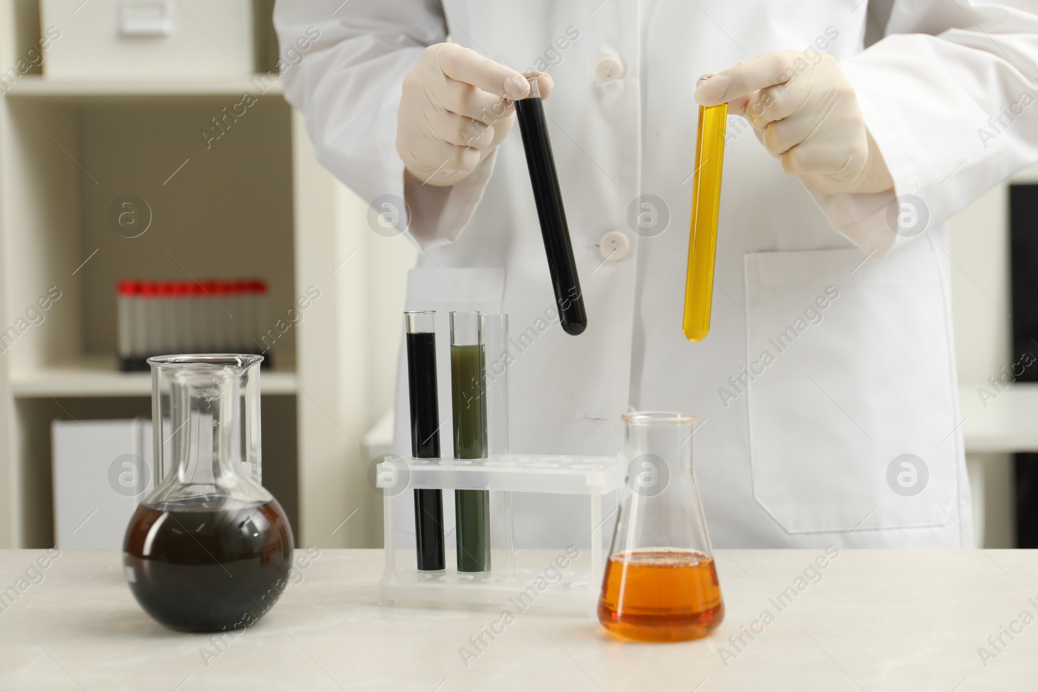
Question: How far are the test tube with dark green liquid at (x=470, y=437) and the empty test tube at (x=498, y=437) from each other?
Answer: 0.9 in

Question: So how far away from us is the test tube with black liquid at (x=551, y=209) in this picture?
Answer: 31.6 in

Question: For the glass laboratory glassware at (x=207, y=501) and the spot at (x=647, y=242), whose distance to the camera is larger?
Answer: the spot at (x=647, y=242)

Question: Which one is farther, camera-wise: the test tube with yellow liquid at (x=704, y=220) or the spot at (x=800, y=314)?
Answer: the spot at (x=800, y=314)

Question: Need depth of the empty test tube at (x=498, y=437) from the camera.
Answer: 31.5 in

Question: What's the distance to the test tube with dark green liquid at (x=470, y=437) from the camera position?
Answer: 30.8 in

